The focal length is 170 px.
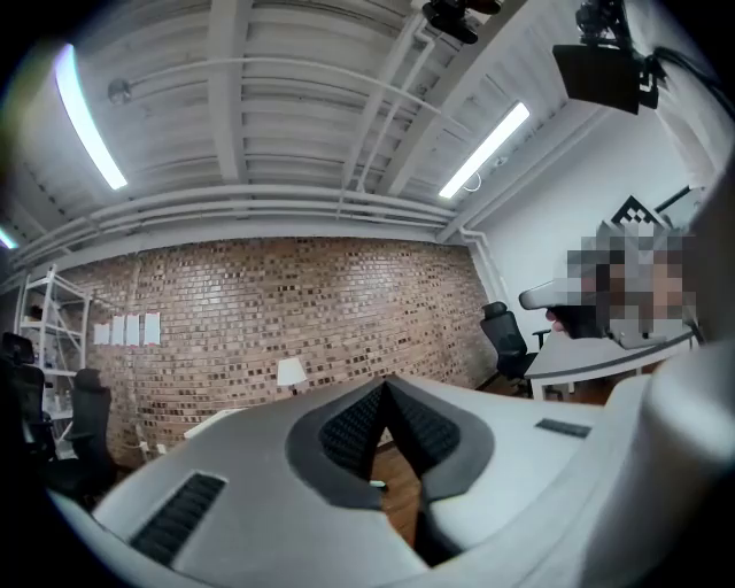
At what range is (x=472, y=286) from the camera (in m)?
2.65

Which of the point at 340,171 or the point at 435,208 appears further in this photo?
the point at 435,208

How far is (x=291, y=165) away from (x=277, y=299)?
4.420 feet

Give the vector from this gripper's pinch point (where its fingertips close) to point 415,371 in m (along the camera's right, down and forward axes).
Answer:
(0.392, 0.829, 1.636)

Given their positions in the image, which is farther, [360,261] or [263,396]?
[360,261]

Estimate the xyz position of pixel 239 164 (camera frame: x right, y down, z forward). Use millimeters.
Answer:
(-1187, -1074, 1057)

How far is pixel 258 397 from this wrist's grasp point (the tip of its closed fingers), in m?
1.62

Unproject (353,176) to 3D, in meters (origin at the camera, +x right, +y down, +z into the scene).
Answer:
(-0.270, -1.235, 1.681)

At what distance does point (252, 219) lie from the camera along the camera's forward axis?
1554 millimetres

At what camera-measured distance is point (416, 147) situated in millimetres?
1293

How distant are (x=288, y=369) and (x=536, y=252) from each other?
3.17 meters

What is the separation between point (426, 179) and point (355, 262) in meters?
1.46

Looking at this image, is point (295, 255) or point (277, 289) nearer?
point (277, 289)

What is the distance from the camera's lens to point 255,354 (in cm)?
122.3

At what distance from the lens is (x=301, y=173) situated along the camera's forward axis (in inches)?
61.55

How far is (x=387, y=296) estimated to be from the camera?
6.338 feet

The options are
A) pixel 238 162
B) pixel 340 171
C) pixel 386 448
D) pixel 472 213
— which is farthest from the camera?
pixel 472 213

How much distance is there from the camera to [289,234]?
1685 millimetres

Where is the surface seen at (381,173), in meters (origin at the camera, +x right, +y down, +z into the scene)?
(0.045, -1.363, 1.821)

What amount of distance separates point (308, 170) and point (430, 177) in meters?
1.50

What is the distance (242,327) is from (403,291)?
1694 mm

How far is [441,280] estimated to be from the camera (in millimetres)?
2382

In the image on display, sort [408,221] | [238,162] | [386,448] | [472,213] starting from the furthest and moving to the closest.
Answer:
[408,221], [472,213], [386,448], [238,162]

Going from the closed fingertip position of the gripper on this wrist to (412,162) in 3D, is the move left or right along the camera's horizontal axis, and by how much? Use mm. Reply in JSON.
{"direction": "right", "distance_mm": 332}

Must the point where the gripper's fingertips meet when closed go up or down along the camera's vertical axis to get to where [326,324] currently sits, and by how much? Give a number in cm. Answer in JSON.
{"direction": "down", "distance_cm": 27.1}

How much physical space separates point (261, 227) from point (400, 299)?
1720 millimetres

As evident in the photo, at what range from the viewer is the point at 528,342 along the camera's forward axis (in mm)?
2112
